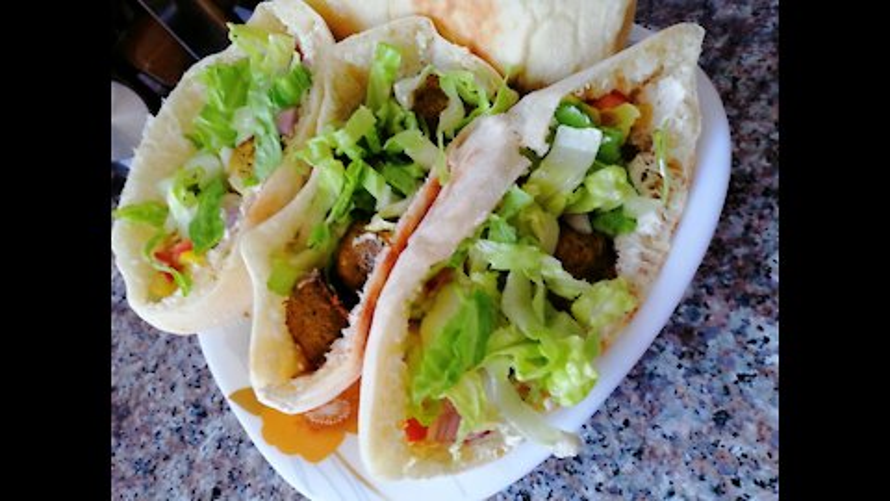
Prompt: Camera-to-pita sandwich @ (531, 262) range?
Response: Roughly 17.3 inches.

Prompt: Determine the physical width of the pita sandwich @ (531, 262).
Response: Roughly 2.8 inches.

Prompt: Whats the length of the pita sandwich @ (531, 262)
Response: Roughly 6.7 inches.

